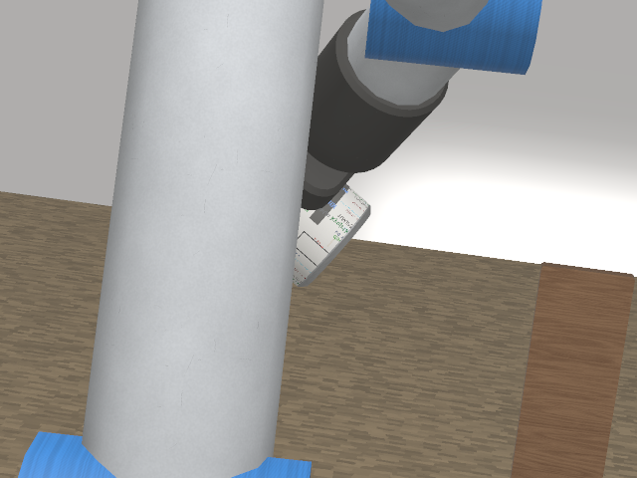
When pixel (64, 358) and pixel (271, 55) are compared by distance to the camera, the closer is pixel (271, 55).
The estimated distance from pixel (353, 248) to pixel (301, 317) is 2.7 feet.
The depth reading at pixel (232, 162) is 1.4 feet.
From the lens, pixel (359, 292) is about 14.3 feet away.
